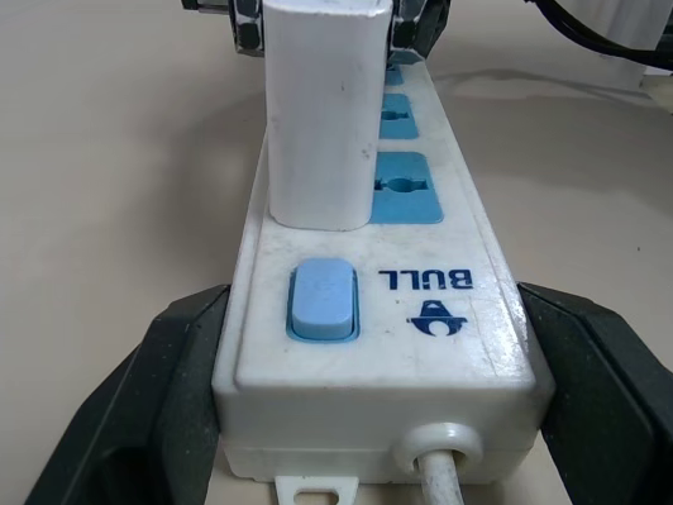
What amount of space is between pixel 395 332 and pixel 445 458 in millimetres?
23

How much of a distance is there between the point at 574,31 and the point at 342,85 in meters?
0.23

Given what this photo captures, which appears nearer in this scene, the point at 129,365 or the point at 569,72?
the point at 129,365

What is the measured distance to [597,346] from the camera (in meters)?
0.07

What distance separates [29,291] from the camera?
0.14 metres

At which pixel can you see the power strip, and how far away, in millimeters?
(424, 341), 87 millimeters

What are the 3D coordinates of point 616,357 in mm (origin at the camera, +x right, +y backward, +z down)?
(39, -69, 14)

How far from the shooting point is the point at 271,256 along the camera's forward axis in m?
0.10

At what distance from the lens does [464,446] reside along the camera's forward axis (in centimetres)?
8.4

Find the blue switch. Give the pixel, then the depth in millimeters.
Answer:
[324, 301], 89 millimeters

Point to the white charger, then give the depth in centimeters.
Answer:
(320,110), 9.3 centimeters

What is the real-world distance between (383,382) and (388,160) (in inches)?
2.80

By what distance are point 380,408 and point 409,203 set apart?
0.174 ft

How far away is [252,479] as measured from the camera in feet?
0.33

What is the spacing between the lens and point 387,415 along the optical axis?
84mm

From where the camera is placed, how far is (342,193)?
0.10 m

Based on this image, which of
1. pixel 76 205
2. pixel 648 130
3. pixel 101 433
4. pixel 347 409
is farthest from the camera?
pixel 648 130

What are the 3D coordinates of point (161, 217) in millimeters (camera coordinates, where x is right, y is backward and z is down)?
(-58, -164, -12)

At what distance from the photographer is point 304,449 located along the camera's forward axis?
0.295 feet

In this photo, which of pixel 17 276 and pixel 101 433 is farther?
pixel 17 276
